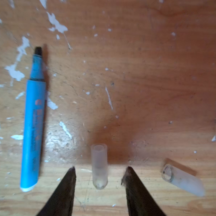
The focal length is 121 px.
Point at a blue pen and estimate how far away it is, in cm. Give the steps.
Position in the image: (32, 121)
Opposite edges: (30, 190), (39, 46)
Span in the image = sqrt((39 - 30)^2 + (190 - 46)^2) = 144 px
True span ≈ 12.3 cm
Depth = focal length * true span / span in the image = 121 * 12.3 / 144 = 10.3 cm
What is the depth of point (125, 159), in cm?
12.3
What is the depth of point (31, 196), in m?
0.130
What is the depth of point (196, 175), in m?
0.125
